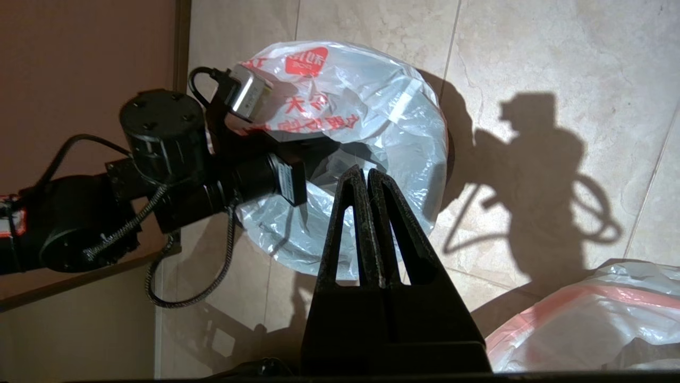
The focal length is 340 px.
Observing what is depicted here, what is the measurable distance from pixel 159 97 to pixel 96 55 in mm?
544

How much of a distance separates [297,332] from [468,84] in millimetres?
615

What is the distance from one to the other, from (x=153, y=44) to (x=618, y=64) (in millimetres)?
859

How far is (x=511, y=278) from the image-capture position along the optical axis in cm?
55.7

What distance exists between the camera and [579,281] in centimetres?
51.3

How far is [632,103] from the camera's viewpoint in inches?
18.25

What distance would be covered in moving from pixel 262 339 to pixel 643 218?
30.20 inches

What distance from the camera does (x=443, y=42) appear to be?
0.566 m

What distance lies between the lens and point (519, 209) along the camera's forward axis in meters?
0.542

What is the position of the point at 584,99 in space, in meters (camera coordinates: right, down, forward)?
(0.351, -0.134, 0.487)

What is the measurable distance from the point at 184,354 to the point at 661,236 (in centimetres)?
108.1

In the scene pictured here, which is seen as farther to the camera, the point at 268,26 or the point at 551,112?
the point at 268,26

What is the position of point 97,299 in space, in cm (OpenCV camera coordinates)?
(-59.6, 25.9, 83.8)

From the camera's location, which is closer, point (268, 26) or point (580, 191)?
point (580, 191)

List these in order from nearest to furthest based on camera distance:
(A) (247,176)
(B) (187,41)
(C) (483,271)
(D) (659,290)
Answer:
(A) (247,176) → (D) (659,290) → (C) (483,271) → (B) (187,41)

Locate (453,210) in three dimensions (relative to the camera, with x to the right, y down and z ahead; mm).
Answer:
(195, 29, 589)

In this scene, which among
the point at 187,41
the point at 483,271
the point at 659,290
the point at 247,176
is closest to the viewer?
the point at 247,176

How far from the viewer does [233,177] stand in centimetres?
31.7

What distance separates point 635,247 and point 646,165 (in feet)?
0.378

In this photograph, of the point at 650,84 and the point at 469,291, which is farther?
the point at 469,291

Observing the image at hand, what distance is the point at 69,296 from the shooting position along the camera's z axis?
30.88 inches

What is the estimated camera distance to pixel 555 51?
19.56 inches

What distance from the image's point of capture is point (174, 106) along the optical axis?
27.6 cm
